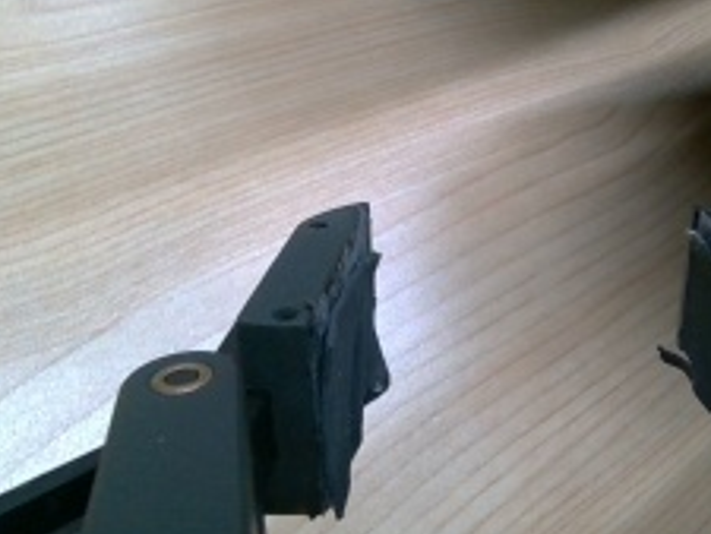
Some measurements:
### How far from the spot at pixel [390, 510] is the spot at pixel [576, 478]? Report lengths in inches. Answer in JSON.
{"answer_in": 1.8}

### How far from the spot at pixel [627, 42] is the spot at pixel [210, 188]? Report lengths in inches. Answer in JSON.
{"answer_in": 6.0}

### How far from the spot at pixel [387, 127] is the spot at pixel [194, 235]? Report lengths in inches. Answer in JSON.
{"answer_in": 2.4}

